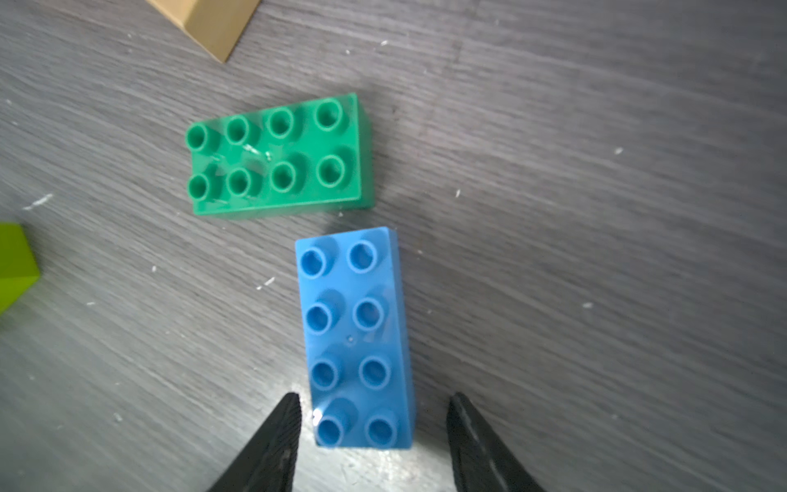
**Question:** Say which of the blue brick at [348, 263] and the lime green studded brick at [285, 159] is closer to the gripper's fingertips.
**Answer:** The blue brick sits closer.

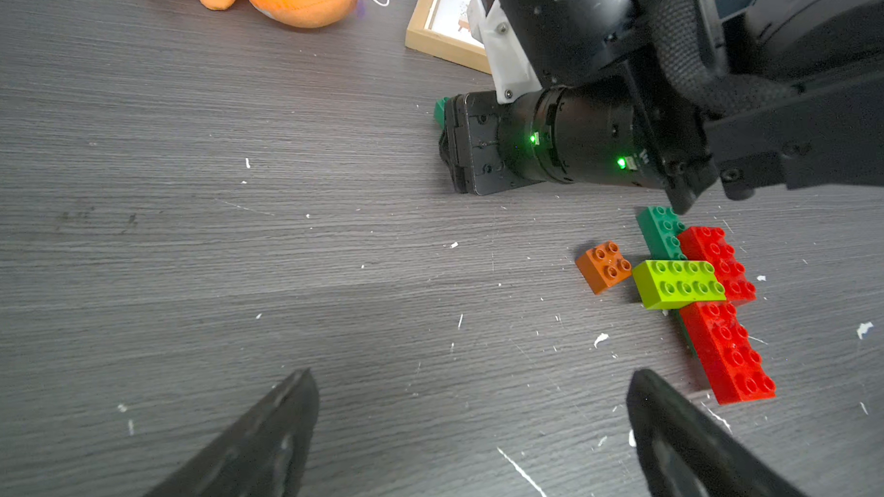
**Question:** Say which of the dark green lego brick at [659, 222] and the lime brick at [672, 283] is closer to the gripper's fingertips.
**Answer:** The lime brick sits closer.

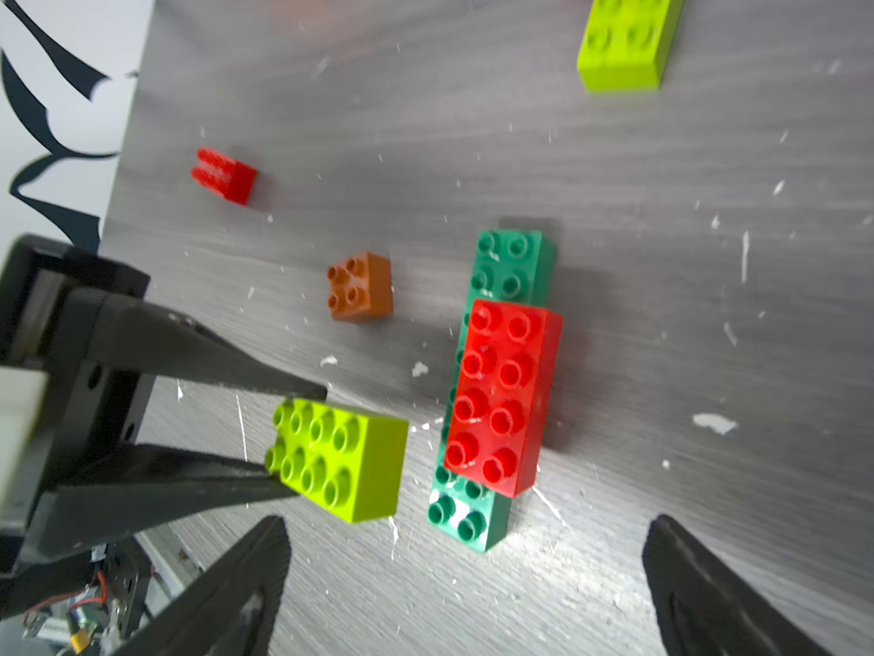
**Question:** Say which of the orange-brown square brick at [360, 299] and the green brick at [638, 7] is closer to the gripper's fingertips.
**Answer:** The orange-brown square brick sits closer.

